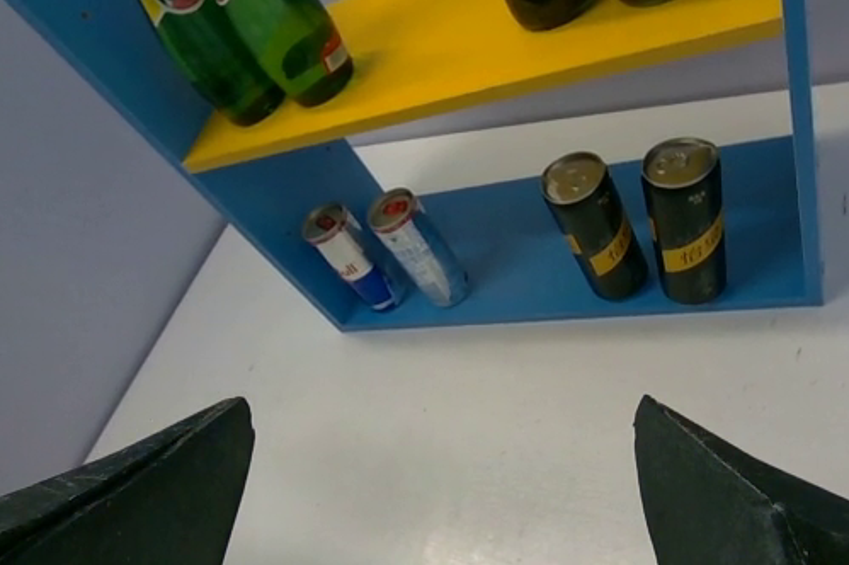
Q1. For the green bottle at 273,5 and the silver-blue can at 398,218, whose distance to the camera is larger?
A1. silver-blue can

Q2. Width across the silver-blue can at 398,218, please. Use inches.
A2. 2

Q3. For the log: distance between the silver-blue can at 398,218 and the dark can at 579,191, in inches?
A3. 7

Q4. Is the dark can at 579,191 small enough across to fit a 5 inches opening?
A4. yes

Q5. How far is the dark can at 579,191 from where the picture was taken, in inches?
A5. 21

